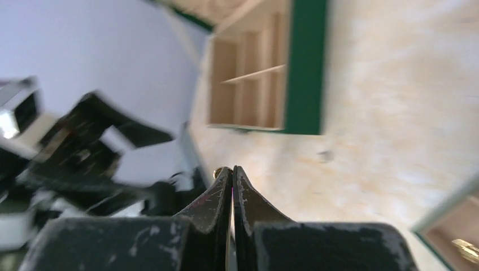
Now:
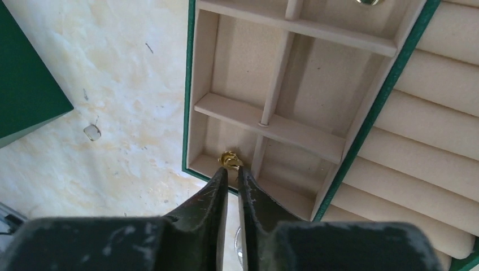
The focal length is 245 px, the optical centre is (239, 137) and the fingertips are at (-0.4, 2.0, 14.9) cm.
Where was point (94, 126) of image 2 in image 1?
[328, 154]
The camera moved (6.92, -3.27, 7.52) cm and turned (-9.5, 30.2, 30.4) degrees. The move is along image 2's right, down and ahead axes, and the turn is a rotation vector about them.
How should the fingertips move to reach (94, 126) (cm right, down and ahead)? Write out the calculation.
Same point in image 1: (328, 154)
Lens distortion: small
Corrected for the turn = (328, 154) rotated by (9.5, -30.2, -30.4) degrees = (186, 102)
Parallax in x = 186 - 94 = 92 px
Pixels from centre = 186 - 239 = -53 px
Depth = (focal length × move right - pixels from centre × move ahead) / parallax = (245 × 6.92 - (-53) × 7.52) / 92 = (1695.4 - (-398.56)) / 92 = 2093.96 / 92 = 22.8 cm
Right of the camera ≈ -13.7 cm
Down from the camera ≈ -1.0 cm
Offset = (right, down, depth) - fingertips = (-13.7, -1.0, 22.8) - (-0.4, 2.0, 14.9) = (-13.3, -3.0, 7.9) cm
Between the fingers? no
